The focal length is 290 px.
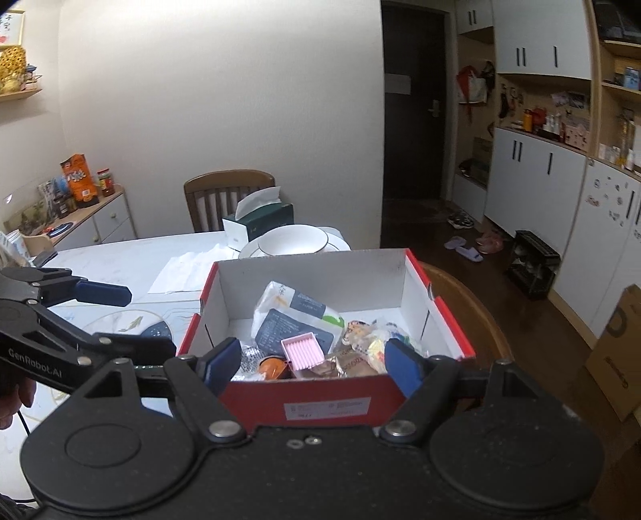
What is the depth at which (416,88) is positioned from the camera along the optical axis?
2385 mm

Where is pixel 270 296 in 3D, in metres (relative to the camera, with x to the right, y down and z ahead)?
(-0.055, 0.030, 0.380)

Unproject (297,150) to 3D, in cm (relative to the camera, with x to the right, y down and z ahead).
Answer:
(-7.0, -54.5, 124.6)

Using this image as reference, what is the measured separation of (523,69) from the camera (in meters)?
1.319

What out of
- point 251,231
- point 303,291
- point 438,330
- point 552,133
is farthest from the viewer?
point 552,133

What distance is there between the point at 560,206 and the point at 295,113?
5.360 feet

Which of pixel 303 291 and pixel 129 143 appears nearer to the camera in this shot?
pixel 303 291

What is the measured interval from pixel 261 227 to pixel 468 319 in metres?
0.444

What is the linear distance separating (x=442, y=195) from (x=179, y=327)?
313.2 centimetres

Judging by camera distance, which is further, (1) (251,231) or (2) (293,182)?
(2) (293,182)

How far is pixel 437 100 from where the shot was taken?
2448 millimetres

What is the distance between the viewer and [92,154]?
1120 mm

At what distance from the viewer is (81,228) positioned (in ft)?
3.020

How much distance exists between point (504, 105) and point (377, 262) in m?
2.392

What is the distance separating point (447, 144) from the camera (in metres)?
2.659

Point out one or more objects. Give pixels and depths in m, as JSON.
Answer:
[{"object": "box", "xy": [436, 333], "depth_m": 0.312}]

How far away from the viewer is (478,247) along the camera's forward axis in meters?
2.094

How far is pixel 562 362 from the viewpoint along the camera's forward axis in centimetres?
112.4
